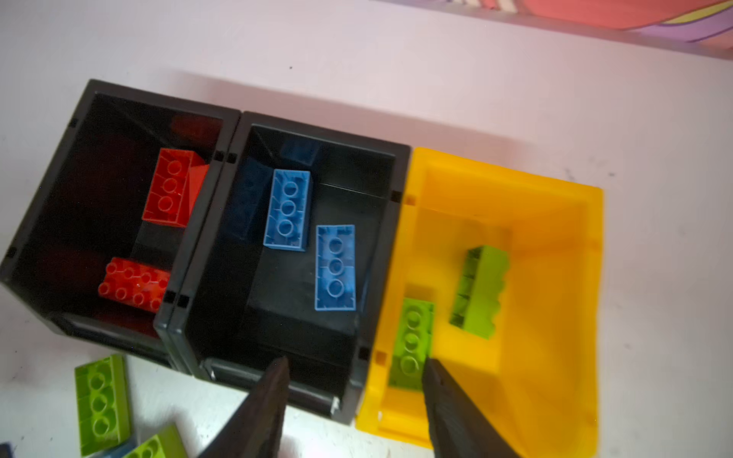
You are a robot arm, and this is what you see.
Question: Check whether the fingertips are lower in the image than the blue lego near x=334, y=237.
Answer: Yes.

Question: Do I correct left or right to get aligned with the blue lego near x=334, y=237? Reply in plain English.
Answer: It's left for the blue lego near x=334, y=237.

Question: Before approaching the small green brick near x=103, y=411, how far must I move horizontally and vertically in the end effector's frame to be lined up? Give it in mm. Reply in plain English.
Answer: The gripper should go 201 millimeters left and 132 millimeters down.

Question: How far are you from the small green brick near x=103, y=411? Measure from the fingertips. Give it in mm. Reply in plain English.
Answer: About 249 millimeters straight-line.

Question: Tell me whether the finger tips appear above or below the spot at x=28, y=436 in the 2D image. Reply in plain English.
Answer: In the 2D image, the finger tips are above the spot at x=28, y=436.

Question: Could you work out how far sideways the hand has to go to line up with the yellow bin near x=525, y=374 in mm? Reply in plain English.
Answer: Around 122 millimeters right.

